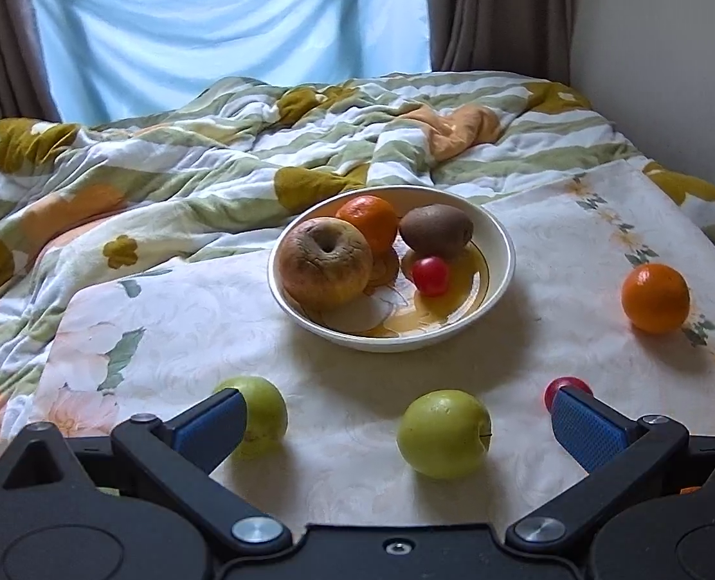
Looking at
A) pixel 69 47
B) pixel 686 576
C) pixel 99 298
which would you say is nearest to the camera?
pixel 686 576

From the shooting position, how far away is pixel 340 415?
30.8 centimetres

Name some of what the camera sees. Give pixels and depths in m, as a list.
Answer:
- orange (654, 298): 0.299 m
- kiwi (438, 230): 0.378 m
- white bowl (499, 246): 0.377 m
- wrinkled apple (325, 263): 0.331 m
- small red fruit (431, 276): 0.359 m
- rumpled striped quilt (206, 156): 0.930 m

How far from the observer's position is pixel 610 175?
47.1 centimetres

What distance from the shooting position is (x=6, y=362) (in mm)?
621

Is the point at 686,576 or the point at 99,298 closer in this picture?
the point at 686,576

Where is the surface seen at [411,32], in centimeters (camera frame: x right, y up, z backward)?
(16.4, 85.6, -142.3)

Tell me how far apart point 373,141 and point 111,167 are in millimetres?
538

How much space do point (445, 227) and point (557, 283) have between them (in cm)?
10.5

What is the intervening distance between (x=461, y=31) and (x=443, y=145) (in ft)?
2.091

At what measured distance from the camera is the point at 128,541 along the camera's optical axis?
0.055 metres

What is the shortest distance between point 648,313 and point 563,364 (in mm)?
76

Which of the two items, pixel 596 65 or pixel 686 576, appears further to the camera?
pixel 596 65

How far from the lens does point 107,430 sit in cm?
31.1

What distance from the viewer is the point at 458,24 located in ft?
4.147

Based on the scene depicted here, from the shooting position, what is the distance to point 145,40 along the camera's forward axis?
1.283 meters

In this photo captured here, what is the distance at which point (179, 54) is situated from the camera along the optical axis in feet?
4.381

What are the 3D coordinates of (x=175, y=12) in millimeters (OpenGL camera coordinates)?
(-591, 861, -1245)
